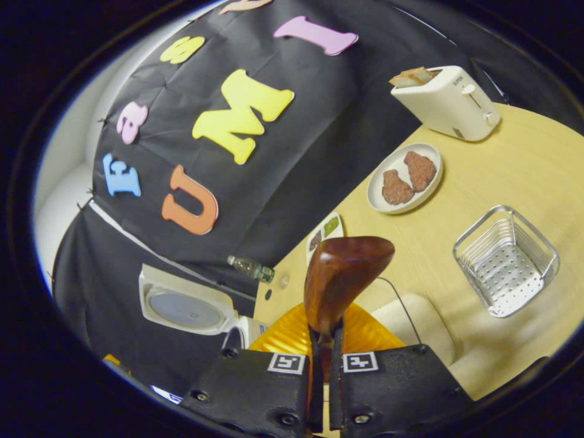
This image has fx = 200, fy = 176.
* **camera-to-cooker lid seen at column 188, row 307 distance:** 35.1 cm
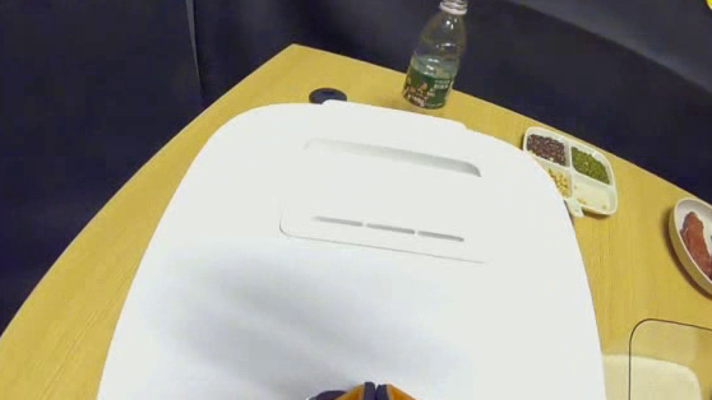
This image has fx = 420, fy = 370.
* **camera-to-wooden tabletop seen at column 86, row 330 distance:** 29.3 cm
